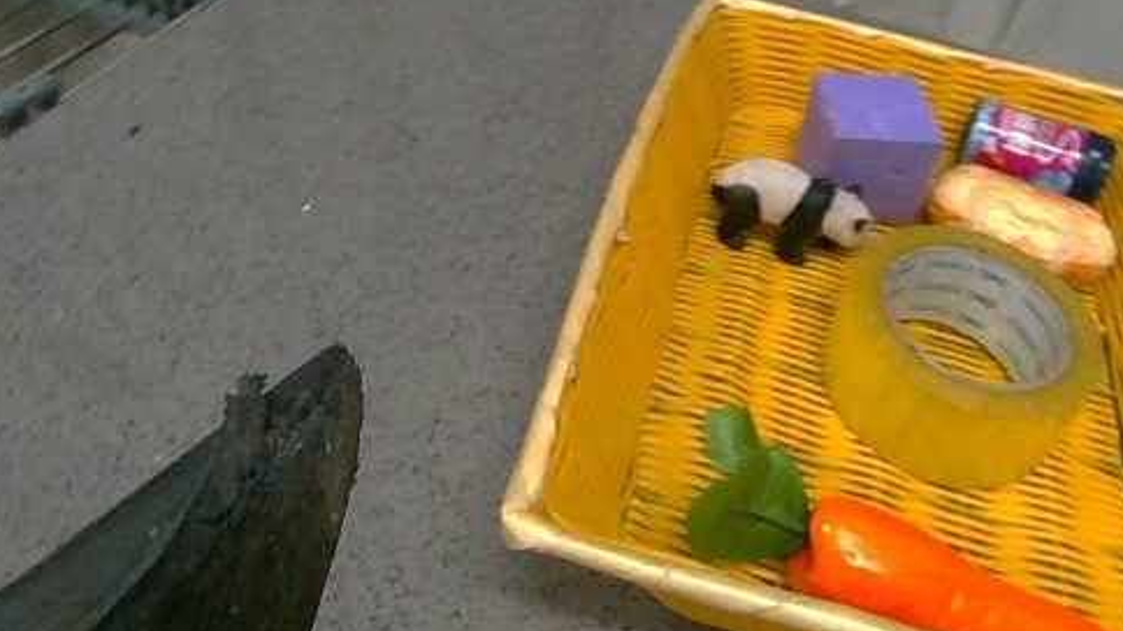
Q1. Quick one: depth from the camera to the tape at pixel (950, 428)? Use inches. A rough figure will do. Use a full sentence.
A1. In this image, the depth of the tape at pixel (950, 428) is roughly 14in.

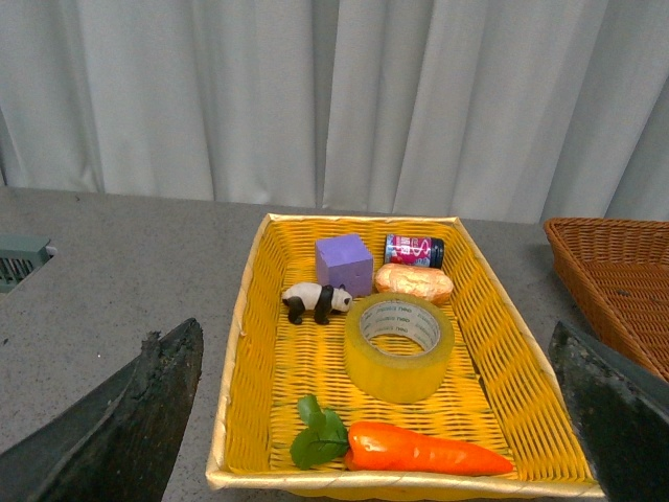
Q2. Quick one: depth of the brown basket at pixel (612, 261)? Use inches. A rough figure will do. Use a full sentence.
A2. In this image, the depth of the brown basket at pixel (612, 261) is roughly 25in.

